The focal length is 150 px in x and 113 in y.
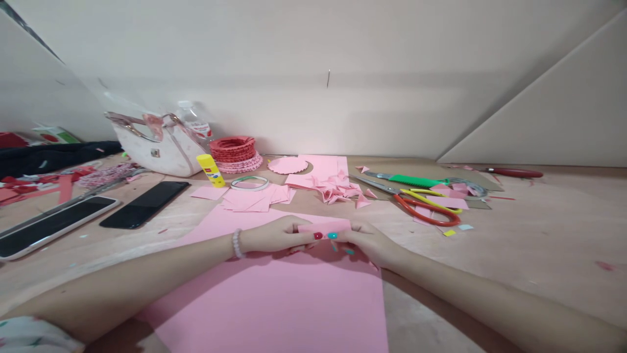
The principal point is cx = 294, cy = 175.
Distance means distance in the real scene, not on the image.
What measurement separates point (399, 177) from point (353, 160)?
0.147 meters

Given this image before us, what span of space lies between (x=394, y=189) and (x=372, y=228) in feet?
0.674

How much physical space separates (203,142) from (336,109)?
40.7cm

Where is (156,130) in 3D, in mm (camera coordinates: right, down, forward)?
(-358, -154, 400)

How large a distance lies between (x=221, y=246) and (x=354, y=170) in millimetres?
387

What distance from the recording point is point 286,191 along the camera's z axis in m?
0.373

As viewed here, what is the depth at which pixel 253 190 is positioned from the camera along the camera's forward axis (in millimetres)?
380

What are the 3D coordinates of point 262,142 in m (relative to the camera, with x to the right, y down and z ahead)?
(-0.110, -0.150, 0.527)

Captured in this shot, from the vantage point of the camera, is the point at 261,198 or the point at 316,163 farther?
the point at 316,163

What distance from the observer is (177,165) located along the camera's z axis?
40.3 cm

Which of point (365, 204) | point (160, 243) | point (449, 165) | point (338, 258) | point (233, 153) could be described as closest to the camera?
point (338, 258)

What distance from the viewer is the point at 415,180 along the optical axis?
377mm

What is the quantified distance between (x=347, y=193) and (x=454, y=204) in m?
0.220

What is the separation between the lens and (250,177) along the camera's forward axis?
0.434m

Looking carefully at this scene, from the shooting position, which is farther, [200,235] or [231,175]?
[231,175]

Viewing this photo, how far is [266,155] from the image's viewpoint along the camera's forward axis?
1.826 ft

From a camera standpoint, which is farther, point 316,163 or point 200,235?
point 316,163

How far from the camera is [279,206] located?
0.335 m

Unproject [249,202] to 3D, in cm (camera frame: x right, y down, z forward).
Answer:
(-10.1, 8.2, 34.3)

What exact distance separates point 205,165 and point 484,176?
2.405 ft

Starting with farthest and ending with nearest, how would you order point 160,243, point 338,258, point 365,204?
1. point 365,204
2. point 160,243
3. point 338,258

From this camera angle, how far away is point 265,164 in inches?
19.54

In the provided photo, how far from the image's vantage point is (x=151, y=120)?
395 millimetres
